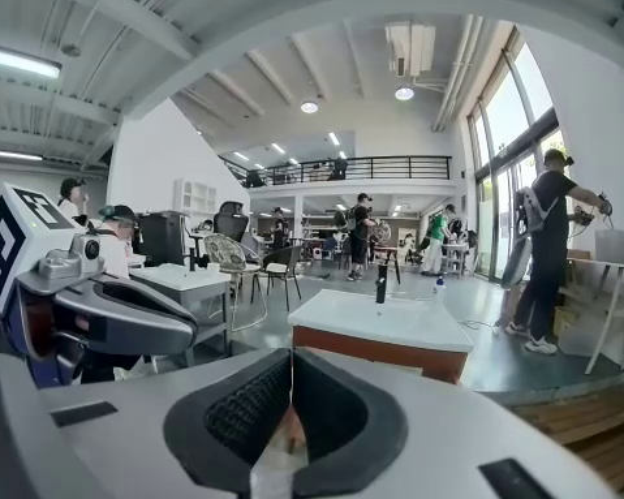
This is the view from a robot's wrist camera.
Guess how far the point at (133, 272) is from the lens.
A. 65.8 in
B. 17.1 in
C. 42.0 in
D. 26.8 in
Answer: C. 42.0 in
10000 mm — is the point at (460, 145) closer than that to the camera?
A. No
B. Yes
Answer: B. Yes
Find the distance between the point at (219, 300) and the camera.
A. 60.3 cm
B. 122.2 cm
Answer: B. 122.2 cm
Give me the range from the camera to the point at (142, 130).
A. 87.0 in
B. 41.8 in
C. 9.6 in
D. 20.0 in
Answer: A. 87.0 in
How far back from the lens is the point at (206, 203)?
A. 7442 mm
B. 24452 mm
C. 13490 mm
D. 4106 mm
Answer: D. 4106 mm
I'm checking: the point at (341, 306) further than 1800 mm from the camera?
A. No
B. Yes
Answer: A. No
